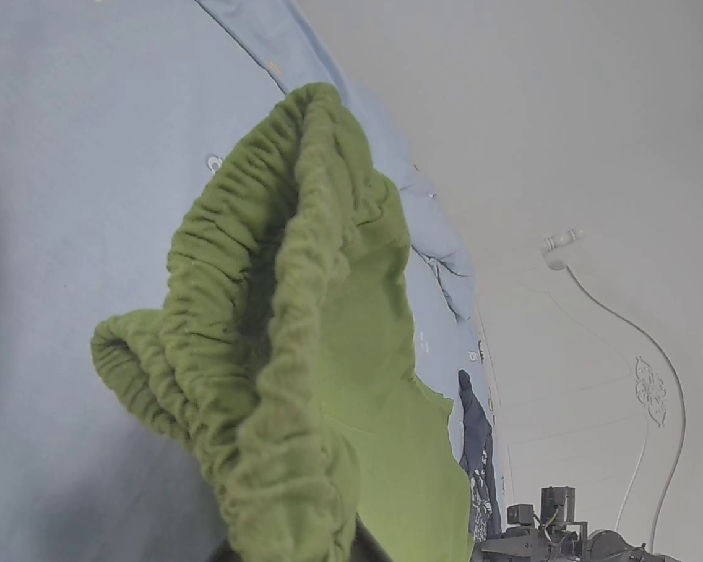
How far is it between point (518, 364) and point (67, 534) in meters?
1.263

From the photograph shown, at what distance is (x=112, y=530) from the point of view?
7.2 cm

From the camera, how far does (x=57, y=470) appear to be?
67 millimetres

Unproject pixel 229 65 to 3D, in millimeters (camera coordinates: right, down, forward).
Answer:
(-122, -244, 311)

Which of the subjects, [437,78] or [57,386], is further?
[437,78]

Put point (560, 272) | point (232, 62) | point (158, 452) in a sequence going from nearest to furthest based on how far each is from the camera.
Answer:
point (158, 452) < point (232, 62) < point (560, 272)

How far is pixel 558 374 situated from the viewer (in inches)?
38.74

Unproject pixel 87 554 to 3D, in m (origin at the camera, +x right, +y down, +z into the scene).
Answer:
(-0.089, 0.091, 0.059)

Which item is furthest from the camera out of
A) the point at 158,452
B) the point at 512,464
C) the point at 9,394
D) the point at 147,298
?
the point at 512,464

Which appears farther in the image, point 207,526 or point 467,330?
point 467,330

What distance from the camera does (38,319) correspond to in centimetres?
8.3

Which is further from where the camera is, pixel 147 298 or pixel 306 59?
pixel 306 59

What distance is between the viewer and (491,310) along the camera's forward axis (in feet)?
4.201

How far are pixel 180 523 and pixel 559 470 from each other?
1107 mm

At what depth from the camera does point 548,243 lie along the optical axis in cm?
132.6

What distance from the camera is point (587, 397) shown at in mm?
887

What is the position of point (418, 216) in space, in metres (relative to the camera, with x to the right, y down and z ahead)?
(0.142, -0.137, 0.689)

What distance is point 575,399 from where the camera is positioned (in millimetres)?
904

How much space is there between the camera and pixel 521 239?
4.630ft

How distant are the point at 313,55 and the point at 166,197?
44.2cm

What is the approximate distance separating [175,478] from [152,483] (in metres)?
0.011

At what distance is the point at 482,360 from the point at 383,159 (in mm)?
851

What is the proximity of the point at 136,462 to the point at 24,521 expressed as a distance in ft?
0.160
